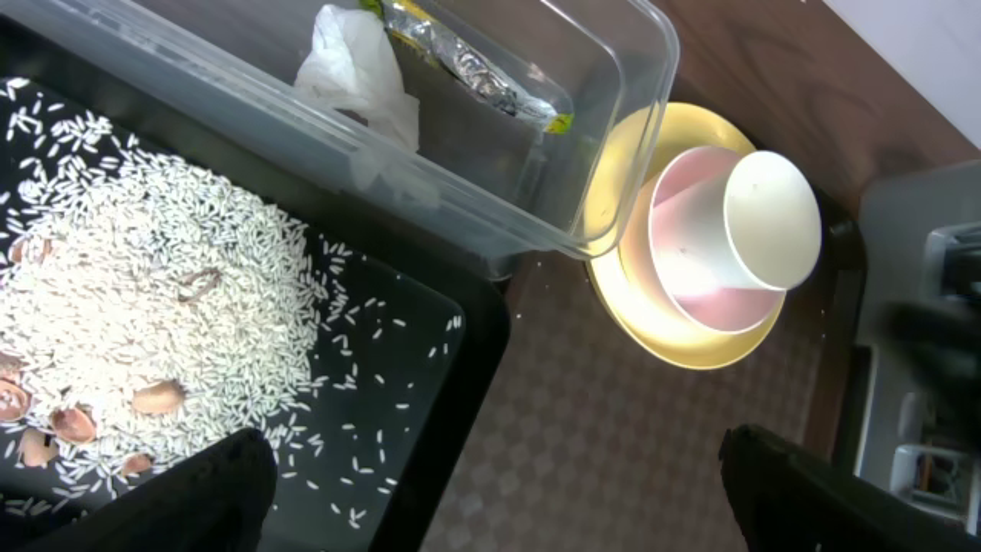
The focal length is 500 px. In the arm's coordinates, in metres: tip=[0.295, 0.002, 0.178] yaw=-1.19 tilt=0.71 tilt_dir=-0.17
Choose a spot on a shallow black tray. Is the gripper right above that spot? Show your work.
Shallow black tray: at (437, 292)
Going straight down, the gripper lands at: (347, 382)
Error right in the image ≈ 0.048 m
Error up in the image ≈ 0.050 m
Image right, in the arm's axes = (cos(yaw), sin(yaw)) = (cos(-1.19), sin(-1.19)) = (0.372, -0.928)
Image up, in the arm's axes = (-sin(yaw), cos(yaw)) = (0.928, 0.372)
Move = error right × image right + error up × image up = 0.048 × (0.372, -0.928) + 0.050 × (0.928, 0.372) = (0.064, -0.026) m
Target = tip + move = (0.295, 0.002) + (0.064, -0.026) = (0.359, -0.024) m
Length of the move = √(0.064² + (-0.026)²) = 0.069 m
Lined up (within 0.02 m)? 0.069 ≥ 0.02, so no
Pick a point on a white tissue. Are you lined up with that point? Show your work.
White tissue: at (348, 77)
Going straight down, the gripper lands at: (347, 382)
Error right in the image ≈ -0.011 m
Error up in the image ≈ 0.154 m
Image right, in the arm's axes = (cos(yaw), sin(yaw)) = (cos(-1.19), sin(-1.19)) = (0.372, -0.928)
Image up, in the arm's axes = (-sin(yaw), cos(yaw)) = (0.928, 0.372)
Move = error right × image right + error up × image up = -0.011 × (0.372, -0.928) + 0.154 × (0.928, 0.372) = (0.139, 0.067) m
Target = tip + move = (0.295, 0.002) + (0.139, 0.067) = (0.434, 0.069) m
Length of the move = √(0.139² + 0.067²) = 0.154 m
Lined up (within 0.02 m)? 0.154 ≥ 0.02, so no
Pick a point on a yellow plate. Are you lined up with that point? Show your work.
Yellow plate: at (699, 350)
Going straight down, the gripper lands at: (347, 382)
Error right in the image ≈ 0.235 m
Error up in the image ≈ 0.018 m
Image right, in the arm's axes = (cos(yaw), sin(yaw)) = (cos(-1.19), sin(-1.19)) = (0.372, -0.928)
Image up, in the arm's axes = (-sin(yaw), cos(yaw)) = (0.928, 0.372)
Move = error right × image right + error up × image up = 0.235 × (0.372, -0.928) + 0.018 × (0.928, 0.372) = (0.104, -0.211) m
Target = tip + move = (0.295, 0.002) + (0.104, -0.211) = (0.399, -0.209) m
Length of the move = √(0.104² + (-0.211)²) = 0.235 m
Lined up (within 0.02 m)? 0.235 ≥ 0.02, so no
